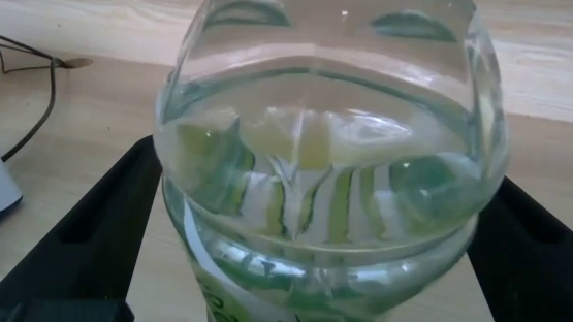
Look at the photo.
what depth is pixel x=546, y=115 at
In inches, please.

About 15.0in.

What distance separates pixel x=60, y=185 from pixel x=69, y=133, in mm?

About 86mm.

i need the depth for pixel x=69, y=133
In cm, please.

About 33.2cm.

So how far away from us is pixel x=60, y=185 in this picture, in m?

About 0.269m.

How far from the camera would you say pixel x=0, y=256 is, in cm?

About 21.2cm.

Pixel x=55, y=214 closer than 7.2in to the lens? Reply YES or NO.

NO.

